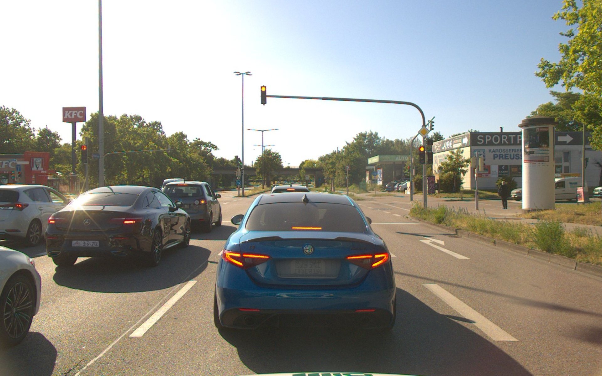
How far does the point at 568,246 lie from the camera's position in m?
10.6

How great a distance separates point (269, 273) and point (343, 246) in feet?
2.33

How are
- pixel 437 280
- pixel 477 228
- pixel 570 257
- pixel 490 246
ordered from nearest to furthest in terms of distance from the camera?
pixel 437 280
pixel 570 257
pixel 490 246
pixel 477 228

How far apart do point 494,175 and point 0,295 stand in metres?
56.4

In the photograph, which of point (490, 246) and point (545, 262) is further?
point (490, 246)

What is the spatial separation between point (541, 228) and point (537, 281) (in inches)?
129

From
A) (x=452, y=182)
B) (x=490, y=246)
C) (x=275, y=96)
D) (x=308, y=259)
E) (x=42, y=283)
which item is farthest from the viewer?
(x=452, y=182)

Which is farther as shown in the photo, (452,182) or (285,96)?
(452,182)

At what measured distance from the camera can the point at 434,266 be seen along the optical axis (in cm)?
984

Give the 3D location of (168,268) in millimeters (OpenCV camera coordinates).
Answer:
(-2548, 1467, 9374)

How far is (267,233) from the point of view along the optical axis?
481 cm

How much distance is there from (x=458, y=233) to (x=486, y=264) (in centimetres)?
680

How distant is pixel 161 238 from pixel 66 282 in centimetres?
203

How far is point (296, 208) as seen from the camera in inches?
197

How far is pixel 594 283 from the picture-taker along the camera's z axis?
836cm

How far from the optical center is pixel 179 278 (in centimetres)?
825

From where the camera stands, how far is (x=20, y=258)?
15.7 ft

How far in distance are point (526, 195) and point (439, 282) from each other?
1668cm

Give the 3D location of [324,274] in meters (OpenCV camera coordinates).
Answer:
(0.17, 0.77, 4.61)

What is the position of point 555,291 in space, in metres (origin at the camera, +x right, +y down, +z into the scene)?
(3.78, 1.54, 7.67)

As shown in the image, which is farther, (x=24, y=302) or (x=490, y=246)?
(x=490, y=246)

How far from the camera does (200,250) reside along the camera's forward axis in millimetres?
11725

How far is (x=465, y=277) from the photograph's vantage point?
28.2ft
